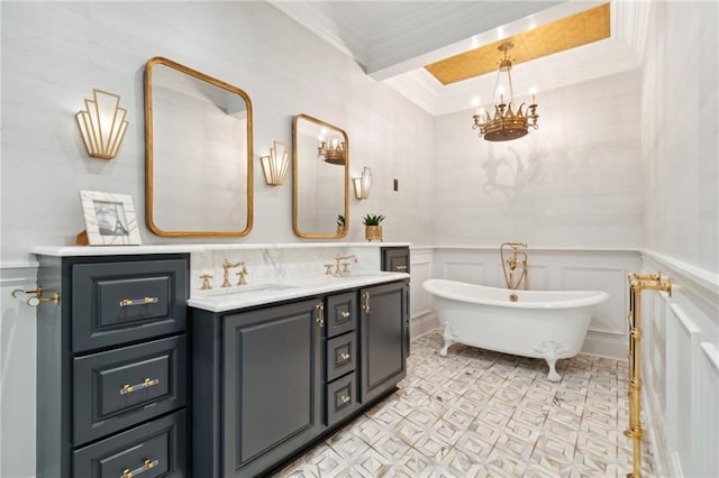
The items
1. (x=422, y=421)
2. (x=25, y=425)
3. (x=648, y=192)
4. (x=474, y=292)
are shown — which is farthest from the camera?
(x=474, y=292)

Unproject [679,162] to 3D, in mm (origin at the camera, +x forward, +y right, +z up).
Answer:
(1331, 1255, 302)

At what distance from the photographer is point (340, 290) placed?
82.8 inches

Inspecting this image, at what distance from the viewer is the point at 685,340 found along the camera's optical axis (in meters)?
1.11

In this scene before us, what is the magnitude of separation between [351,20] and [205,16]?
1402 mm

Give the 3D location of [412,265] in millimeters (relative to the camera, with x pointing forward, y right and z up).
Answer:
(4047, 637, -315)

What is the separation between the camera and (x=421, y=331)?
4.12m

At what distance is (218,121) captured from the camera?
2.06m

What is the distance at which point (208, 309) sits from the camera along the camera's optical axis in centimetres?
149

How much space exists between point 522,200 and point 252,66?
3.17m

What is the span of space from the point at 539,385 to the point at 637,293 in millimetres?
1571

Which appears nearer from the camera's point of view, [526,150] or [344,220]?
[344,220]

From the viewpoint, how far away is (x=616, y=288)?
3438 millimetres

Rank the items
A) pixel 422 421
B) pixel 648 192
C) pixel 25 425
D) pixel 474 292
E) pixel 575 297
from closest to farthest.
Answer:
pixel 25 425 < pixel 422 421 < pixel 648 192 < pixel 575 297 < pixel 474 292

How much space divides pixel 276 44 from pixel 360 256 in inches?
69.2

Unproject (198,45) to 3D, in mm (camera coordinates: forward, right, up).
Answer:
(1983, -943, 1133)

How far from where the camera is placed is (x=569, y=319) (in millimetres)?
2857

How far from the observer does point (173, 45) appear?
73.6 inches

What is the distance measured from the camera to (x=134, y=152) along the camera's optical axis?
171 cm

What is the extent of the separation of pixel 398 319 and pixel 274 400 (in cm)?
120

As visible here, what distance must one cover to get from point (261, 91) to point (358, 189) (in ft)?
4.01

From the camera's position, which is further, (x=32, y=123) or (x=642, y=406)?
(x=642, y=406)

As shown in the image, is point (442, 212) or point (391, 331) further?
point (442, 212)
